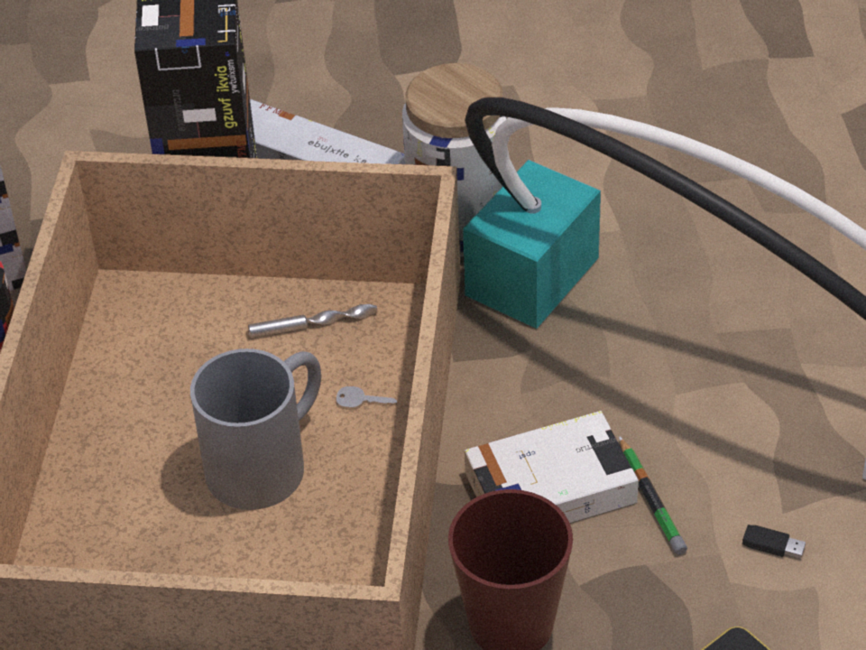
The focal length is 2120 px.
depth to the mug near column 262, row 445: 1.47 metres.
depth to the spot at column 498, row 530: 1.43 metres.
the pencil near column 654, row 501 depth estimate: 1.51 metres.
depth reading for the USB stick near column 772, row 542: 1.48 metres.
